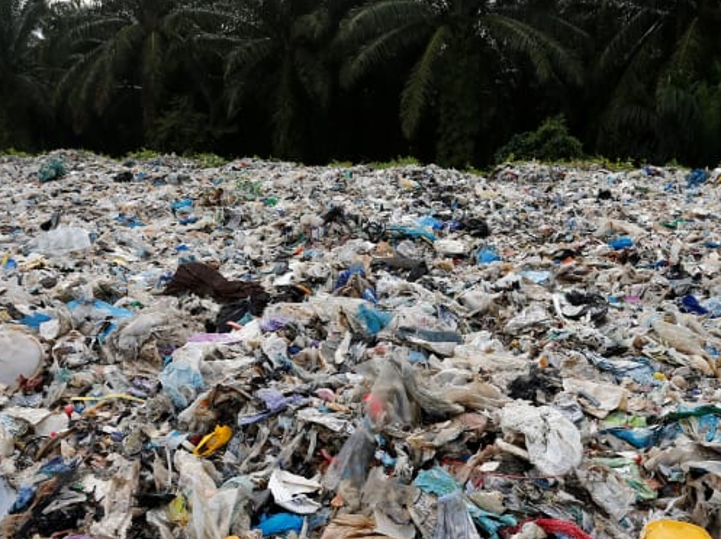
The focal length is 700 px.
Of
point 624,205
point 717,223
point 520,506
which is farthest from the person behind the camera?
point 624,205

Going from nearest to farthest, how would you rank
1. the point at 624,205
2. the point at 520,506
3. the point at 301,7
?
1. the point at 520,506
2. the point at 624,205
3. the point at 301,7

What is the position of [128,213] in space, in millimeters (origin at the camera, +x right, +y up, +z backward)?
(-2699, 649, -7950)

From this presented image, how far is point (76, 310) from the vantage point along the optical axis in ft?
14.4

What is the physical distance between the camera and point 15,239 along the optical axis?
640 cm

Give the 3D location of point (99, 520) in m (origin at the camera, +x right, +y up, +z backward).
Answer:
(-0.93, -0.89, -2.44)

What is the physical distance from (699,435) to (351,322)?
6.18 feet

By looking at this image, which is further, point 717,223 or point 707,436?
point 717,223

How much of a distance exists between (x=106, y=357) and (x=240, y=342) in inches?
30.5

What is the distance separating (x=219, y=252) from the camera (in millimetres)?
6154

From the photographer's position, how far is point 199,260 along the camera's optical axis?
5876mm

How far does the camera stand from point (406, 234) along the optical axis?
20.9ft

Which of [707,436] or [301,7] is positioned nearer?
[707,436]

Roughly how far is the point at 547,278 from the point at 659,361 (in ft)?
5.35

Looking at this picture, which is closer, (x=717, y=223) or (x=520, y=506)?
(x=520, y=506)

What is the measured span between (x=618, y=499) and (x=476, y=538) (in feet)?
1.81

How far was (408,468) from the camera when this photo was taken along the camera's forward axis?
102 inches

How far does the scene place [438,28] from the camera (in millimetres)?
14084

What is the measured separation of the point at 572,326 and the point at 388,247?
211 cm

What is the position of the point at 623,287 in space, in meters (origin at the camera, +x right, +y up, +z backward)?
(1.87, -0.13, -5.08)

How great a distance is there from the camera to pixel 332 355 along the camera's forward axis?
3.65 m

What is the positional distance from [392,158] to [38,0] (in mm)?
10565

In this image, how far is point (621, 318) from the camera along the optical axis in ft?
14.5
